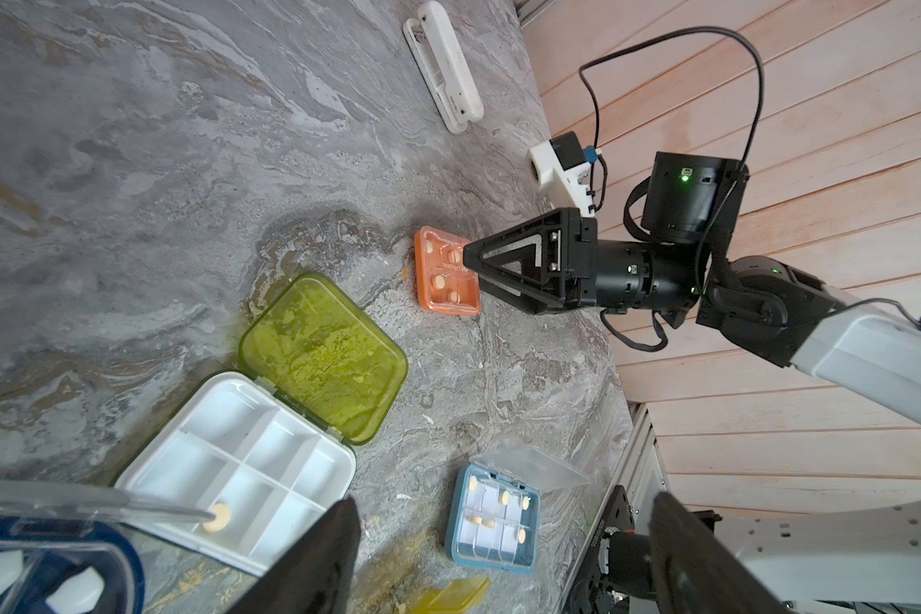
The white oblong bar located at (443, 65) lies at roughly 35.3 centimeters from the camera.
The TCP must translate sideways to align with the white oblong bar located at (443, 65), by 5.8 centimeters to the left.
In the gripper's frame, the white oblong bar located at (443, 65) sits relative to its pointing line, up or down, at 12.3 centimeters up.
